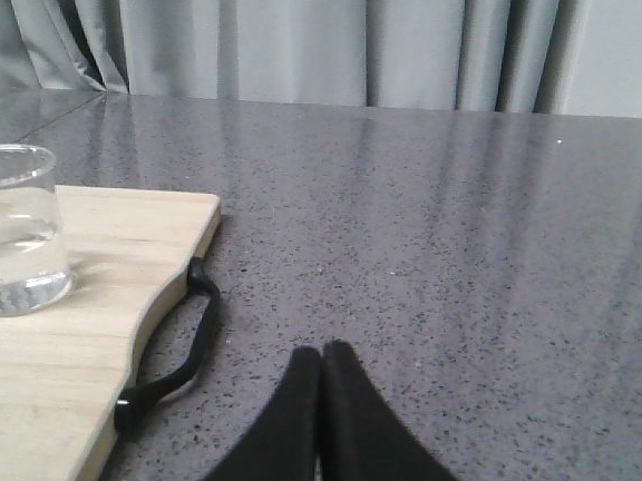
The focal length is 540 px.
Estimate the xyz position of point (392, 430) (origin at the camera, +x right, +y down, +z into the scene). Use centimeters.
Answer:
(1.1, 2.8, 8.1)

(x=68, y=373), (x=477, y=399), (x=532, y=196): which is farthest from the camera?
(x=532, y=196)

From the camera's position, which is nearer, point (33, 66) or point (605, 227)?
point (605, 227)

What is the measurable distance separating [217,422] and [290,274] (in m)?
0.114

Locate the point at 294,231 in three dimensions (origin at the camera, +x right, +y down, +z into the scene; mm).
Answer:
(-17, -6, 359)

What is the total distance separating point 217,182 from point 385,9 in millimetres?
347

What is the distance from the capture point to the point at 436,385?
233 mm

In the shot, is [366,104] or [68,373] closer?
[68,373]

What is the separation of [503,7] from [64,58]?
0.523 metres

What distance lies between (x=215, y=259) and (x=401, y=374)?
0.136m

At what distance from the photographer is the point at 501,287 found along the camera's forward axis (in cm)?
30.6

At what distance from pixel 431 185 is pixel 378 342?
21.9 cm

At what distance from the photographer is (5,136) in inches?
20.09

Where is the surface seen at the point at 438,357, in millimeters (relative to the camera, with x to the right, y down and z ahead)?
(54, 54, 249)

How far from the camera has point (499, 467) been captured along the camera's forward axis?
7.75 inches

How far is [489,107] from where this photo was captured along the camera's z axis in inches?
26.94

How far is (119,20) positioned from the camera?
0.651 m

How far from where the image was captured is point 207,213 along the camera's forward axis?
0.338 meters

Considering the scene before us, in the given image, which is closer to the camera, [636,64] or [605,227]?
[605,227]

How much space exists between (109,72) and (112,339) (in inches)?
21.16

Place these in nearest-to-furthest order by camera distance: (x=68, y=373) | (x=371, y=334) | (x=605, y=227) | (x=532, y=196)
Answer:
1. (x=68, y=373)
2. (x=371, y=334)
3. (x=605, y=227)
4. (x=532, y=196)

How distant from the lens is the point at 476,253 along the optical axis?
34.0cm

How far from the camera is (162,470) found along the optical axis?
0.623 ft
